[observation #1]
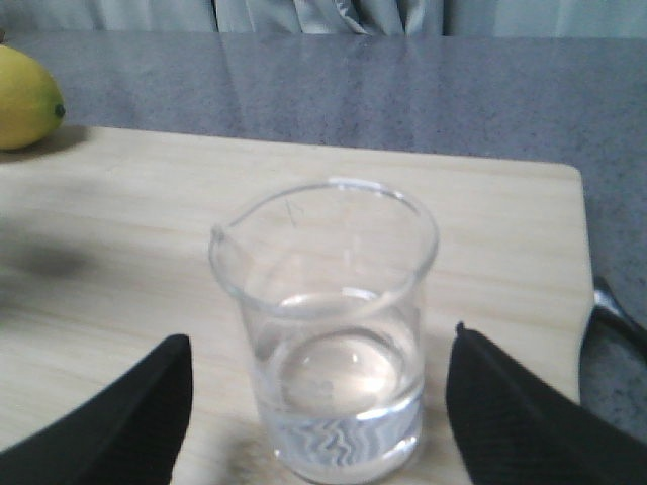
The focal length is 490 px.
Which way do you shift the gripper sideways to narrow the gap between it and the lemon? left
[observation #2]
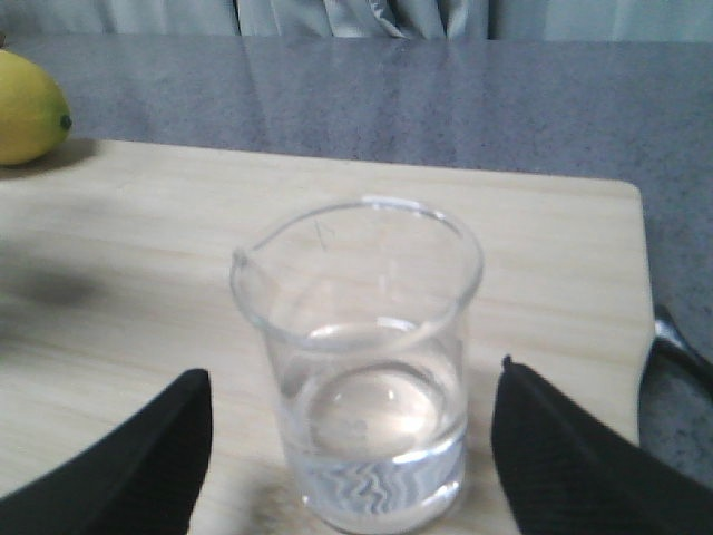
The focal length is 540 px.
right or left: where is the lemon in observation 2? left
